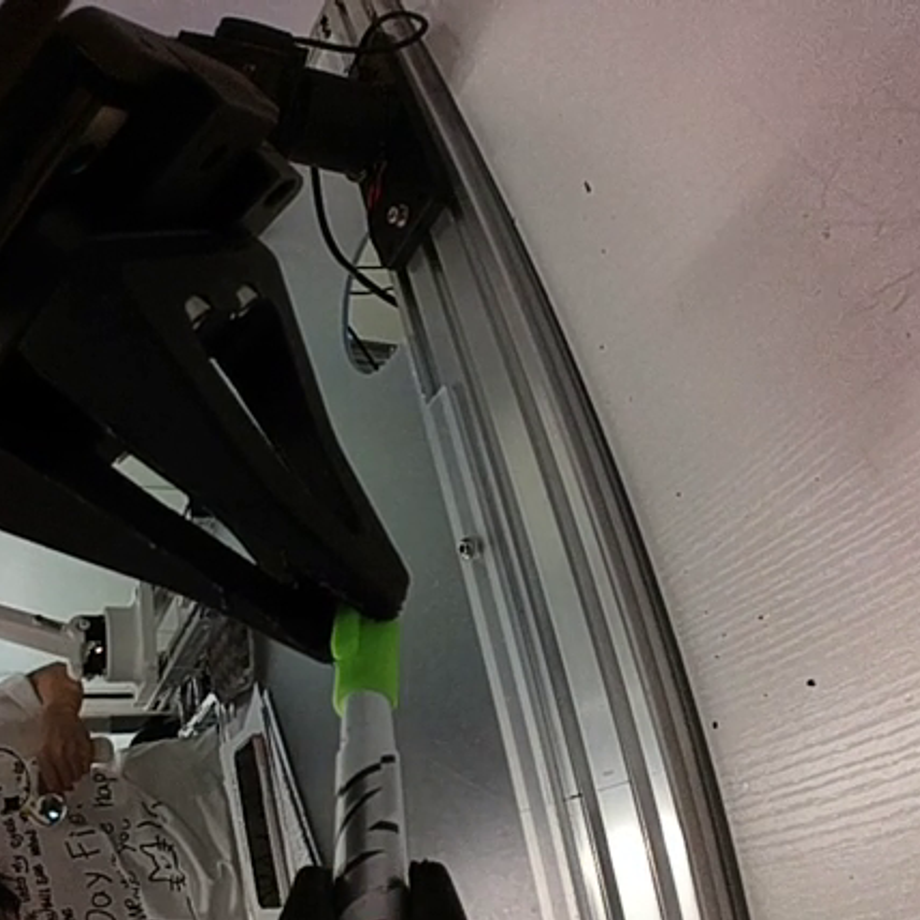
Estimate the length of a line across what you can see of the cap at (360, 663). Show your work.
True size ~ 1.1 cm
Edges: (334, 663), (398, 663)
Apparent size = 398 - 334 = 64 px
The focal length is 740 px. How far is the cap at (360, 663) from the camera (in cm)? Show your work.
Distance = focal length * true size / apparent size = 740 * 1.1 / 64 = 12.7 cm
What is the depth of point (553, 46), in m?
0.309
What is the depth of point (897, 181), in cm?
16.6
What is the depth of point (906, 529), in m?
0.171
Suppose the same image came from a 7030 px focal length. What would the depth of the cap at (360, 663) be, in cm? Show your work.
Distance = focal length * true size / apparent size = 7030 * 1.1 / 64 = 120.8 cm
